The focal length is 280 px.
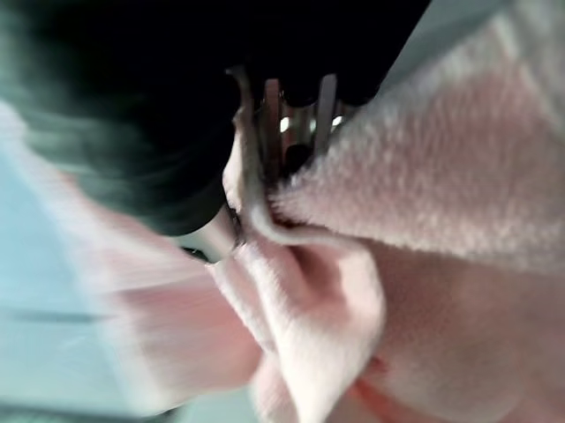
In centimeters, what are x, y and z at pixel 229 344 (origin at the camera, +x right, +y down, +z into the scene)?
(-2.7, 8.5, 19.6)

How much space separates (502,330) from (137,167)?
202 millimetres

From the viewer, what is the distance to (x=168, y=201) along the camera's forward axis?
6.8cm

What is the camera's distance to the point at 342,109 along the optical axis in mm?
109

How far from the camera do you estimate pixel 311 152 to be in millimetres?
113

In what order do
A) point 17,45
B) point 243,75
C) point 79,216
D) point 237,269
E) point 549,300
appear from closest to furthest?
point 17,45, point 243,75, point 237,269, point 549,300, point 79,216

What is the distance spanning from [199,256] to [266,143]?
51 millimetres

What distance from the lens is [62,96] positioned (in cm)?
4.3

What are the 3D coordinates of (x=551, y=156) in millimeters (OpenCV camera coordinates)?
(135, -32, 132)

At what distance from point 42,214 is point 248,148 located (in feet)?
0.76

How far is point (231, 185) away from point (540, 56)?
150mm

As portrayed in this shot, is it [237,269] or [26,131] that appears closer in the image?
[26,131]

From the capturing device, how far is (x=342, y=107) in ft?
0.35

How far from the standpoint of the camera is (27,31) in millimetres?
36

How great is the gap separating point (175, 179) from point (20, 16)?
3.4 cm

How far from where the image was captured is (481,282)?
14.8 cm

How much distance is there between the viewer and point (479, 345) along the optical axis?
15.6cm

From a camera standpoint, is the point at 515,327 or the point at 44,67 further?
the point at 515,327

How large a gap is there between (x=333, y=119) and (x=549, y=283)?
15.8 centimetres

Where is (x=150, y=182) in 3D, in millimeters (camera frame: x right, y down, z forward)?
(-26, -9, 61)

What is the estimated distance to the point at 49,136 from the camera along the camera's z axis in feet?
0.16

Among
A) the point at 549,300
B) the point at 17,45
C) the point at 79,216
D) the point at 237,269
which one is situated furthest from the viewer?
the point at 79,216

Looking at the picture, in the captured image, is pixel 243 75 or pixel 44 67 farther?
pixel 243 75
